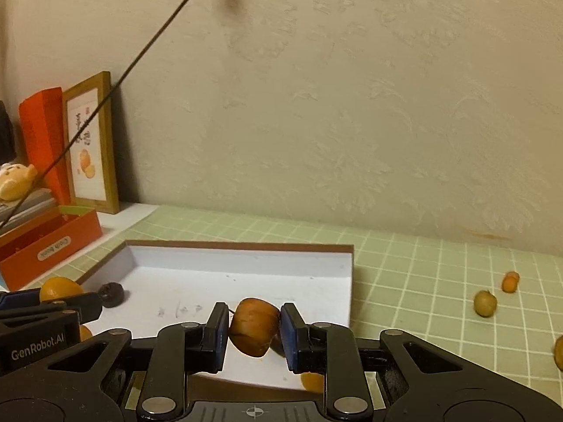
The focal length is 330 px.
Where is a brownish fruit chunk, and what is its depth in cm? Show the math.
Pixel: (254, 327)
Edges: (241, 351), (266, 301)
Apparent span = sqrt((266 - 241)**2 + (351 - 301)**2) = 56 px
True span ~ 2.2 cm
Distance from the camera = focal length * true span / apparent span = 330 * 2.2 / 56 = 13.0 cm
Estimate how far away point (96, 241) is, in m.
0.60
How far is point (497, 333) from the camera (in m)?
0.25
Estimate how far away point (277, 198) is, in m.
0.59
